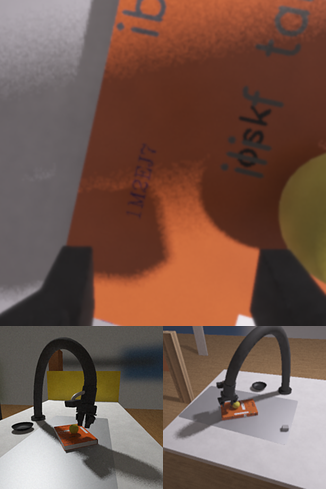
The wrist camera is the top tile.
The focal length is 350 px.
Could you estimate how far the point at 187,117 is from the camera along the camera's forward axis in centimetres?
13.3

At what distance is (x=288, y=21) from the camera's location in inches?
4.95

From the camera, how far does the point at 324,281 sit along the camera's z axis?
0.358 ft

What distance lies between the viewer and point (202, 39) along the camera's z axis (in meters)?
0.128

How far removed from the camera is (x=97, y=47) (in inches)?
5.87

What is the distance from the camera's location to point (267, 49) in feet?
0.418

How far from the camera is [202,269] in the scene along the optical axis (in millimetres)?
142

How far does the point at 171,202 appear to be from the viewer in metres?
0.138
